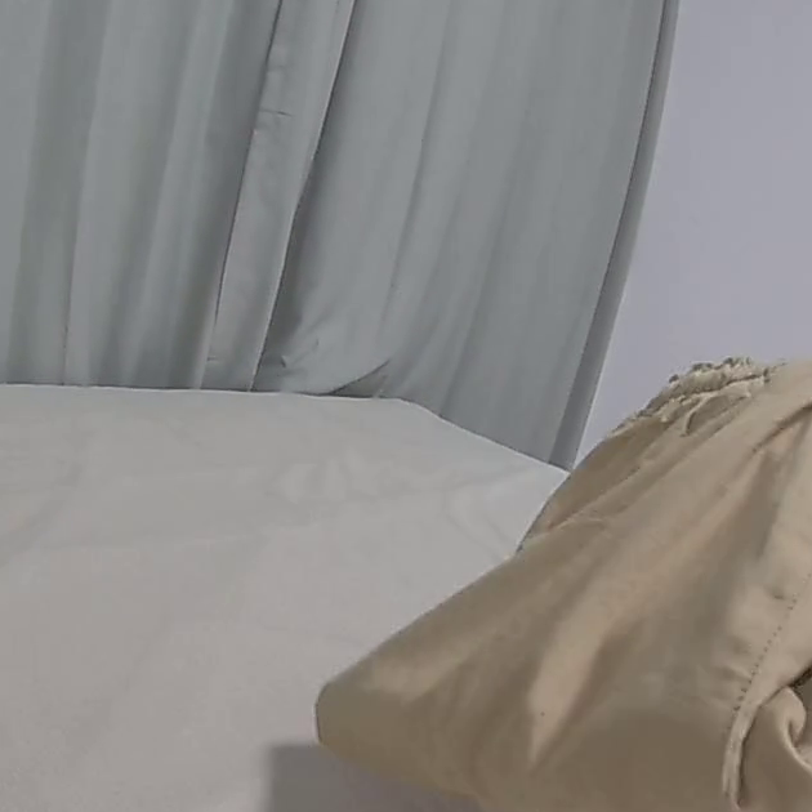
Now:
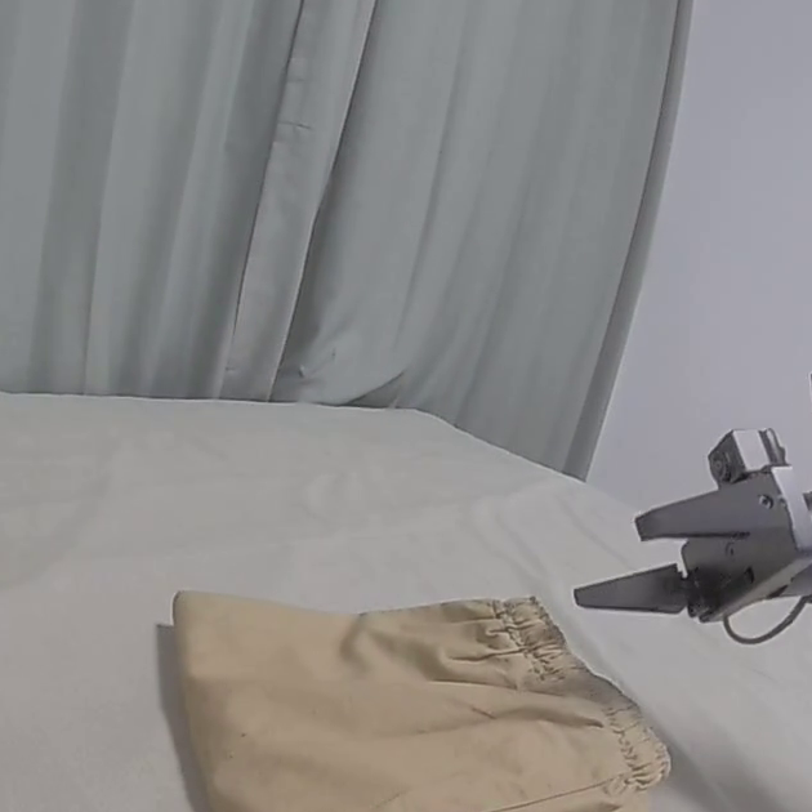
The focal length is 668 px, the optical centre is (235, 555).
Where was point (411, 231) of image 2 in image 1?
[395, 220]
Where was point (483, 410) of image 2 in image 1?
[469, 400]
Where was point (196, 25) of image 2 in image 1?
[176, 13]
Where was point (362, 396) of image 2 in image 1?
[345, 385]
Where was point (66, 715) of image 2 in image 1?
[25, 706]
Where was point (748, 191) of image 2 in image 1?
[735, 181]
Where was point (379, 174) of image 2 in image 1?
[362, 163]
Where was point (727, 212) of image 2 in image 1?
[714, 201]
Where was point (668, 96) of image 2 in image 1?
[655, 85]
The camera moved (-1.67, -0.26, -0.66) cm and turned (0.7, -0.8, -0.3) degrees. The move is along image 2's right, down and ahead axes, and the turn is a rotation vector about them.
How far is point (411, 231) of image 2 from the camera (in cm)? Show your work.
In image 1: (395, 220)
Lens distortion: too large to triangulate
Depth ≈ 138.0 cm
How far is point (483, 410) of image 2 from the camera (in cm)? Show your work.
In image 1: (469, 400)
Lens distortion: too large to triangulate
Depth ≈ 179.4 cm
